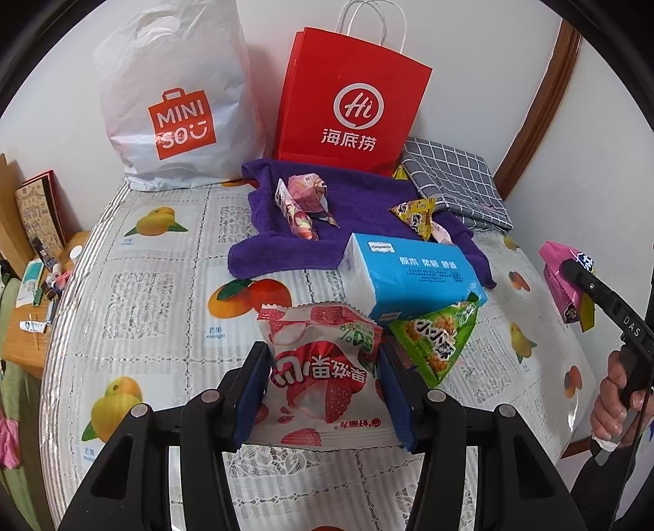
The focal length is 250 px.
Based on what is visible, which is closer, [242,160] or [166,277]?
[166,277]

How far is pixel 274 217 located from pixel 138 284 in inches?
6.92

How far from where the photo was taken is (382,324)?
22.9cm

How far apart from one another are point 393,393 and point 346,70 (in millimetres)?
406

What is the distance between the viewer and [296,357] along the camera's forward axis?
99 millimetres

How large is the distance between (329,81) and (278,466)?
46.1 centimetres

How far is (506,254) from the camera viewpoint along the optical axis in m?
0.459

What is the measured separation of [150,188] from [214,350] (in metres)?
0.302

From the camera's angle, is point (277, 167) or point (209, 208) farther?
point (277, 167)

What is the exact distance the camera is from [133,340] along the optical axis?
7.01 inches

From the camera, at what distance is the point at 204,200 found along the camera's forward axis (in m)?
0.326

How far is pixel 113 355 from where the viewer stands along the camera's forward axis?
0.162 metres

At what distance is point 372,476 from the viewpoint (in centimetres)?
15.4

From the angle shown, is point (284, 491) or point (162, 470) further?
point (284, 491)

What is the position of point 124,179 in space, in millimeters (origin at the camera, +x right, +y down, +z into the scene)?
(-361, -190, 323)

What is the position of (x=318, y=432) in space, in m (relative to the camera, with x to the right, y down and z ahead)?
(-0.001, 0.056, 0.082)

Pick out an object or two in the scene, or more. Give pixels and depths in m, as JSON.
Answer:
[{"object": "purple towel", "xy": [359, 204], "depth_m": 0.401}, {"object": "red-and-white strawberry snack packet", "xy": [321, 375], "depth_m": 0.094}, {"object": "small yellow packet", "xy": [416, 214], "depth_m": 0.369}, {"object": "folded grey checked cloth", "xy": [454, 180], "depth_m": 0.489}, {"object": "red paper bag", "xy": [348, 102], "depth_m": 0.320}, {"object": "fruit-print tablecloth", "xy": [163, 295], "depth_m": 0.216}]

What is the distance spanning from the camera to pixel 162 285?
22.3 centimetres
